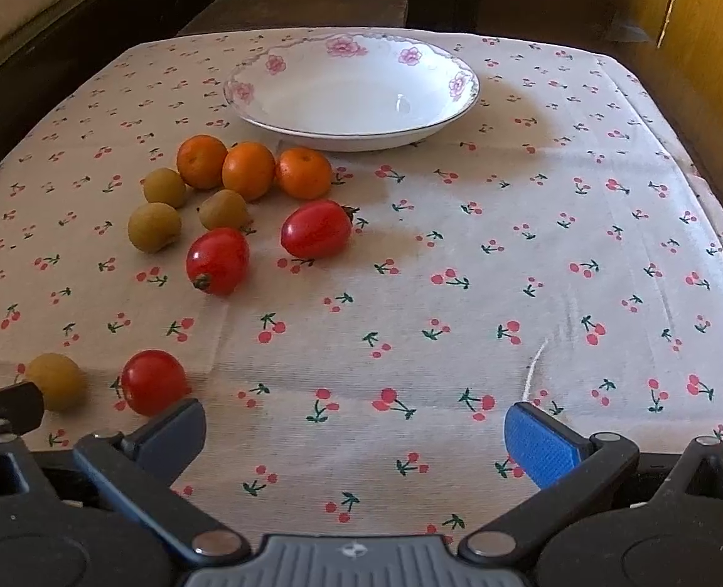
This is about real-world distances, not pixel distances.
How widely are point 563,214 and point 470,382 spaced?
135mm

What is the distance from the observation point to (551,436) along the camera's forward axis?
0.340ft

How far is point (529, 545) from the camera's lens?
0.06m

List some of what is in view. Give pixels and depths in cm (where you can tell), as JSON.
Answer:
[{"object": "lone tomato", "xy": [154, 381], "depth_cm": 17.4}, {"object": "cloth", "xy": [536, 268], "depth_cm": 23.8}, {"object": "white flowered plate", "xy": [450, 110]}, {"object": "lone longan", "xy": [57, 381], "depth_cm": 17.1}]

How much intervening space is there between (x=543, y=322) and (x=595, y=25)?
143.5cm

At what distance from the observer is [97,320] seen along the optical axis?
0.704 ft

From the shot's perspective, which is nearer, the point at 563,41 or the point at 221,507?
the point at 221,507

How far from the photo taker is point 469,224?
0.849 ft

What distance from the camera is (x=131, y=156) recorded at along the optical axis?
0.30 m

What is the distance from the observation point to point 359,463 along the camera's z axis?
175mm

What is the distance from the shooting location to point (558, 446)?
100 millimetres

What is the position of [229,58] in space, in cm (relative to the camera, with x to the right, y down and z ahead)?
(-13.1, -23.6, 41.2)

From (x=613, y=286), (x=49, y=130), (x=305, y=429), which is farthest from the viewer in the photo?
(x=49, y=130)

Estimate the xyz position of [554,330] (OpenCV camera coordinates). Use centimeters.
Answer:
(9.4, 1.8, 21.4)

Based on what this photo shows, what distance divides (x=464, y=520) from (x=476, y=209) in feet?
0.57

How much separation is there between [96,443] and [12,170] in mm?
342

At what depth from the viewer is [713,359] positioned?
19.7 centimetres

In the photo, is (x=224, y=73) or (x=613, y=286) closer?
(x=613, y=286)
